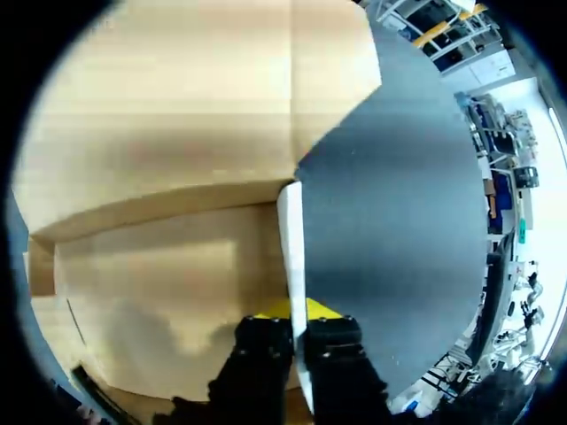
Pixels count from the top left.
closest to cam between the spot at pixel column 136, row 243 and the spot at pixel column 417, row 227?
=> the spot at pixel column 136, row 243
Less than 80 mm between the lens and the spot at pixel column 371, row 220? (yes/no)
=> no
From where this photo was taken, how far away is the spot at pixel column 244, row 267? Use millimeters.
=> 93 mm
